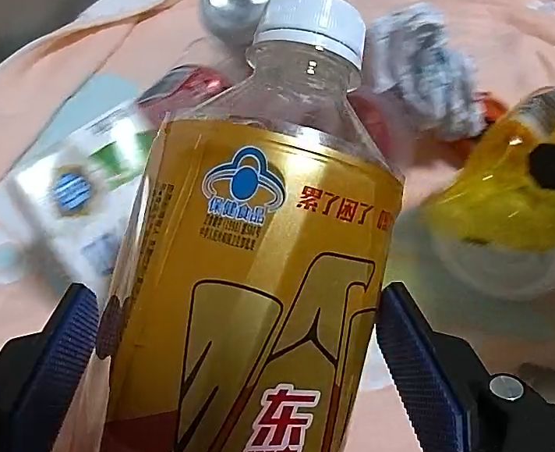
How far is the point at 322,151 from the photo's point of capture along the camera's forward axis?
9.9cm

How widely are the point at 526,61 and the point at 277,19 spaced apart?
1.348ft

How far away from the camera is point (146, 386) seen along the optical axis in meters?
0.086

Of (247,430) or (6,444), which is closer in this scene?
(6,444)

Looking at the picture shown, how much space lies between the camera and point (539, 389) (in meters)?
0.203

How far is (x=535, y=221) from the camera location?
183 mm

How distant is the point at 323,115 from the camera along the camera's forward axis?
0.370ft

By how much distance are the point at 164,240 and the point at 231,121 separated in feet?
0.100

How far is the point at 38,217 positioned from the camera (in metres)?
0.170

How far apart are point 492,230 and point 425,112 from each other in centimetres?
9.2

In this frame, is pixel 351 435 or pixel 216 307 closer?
pixel 216 307

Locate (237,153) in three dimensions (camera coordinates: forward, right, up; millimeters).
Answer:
(99, -8, 15)

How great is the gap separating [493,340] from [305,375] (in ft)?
0.573

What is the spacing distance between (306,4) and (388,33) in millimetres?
134

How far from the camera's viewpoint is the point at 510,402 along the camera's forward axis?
0.075 m

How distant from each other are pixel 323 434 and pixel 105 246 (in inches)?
4.88

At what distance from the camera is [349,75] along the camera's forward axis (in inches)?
5.12

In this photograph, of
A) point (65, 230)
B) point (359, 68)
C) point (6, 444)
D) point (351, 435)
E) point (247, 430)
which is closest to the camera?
point (6, 444)

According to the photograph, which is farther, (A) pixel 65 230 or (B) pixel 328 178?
(A) pixel 65 230

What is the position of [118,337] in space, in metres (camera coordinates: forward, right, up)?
(0.093, -0.032, -0.023)

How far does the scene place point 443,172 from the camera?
1.040 feet

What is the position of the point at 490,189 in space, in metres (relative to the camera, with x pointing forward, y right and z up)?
(0.188, 0.090, 0.013)

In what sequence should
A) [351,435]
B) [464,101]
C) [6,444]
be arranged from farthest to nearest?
[464,101], [351,435], [6,444]
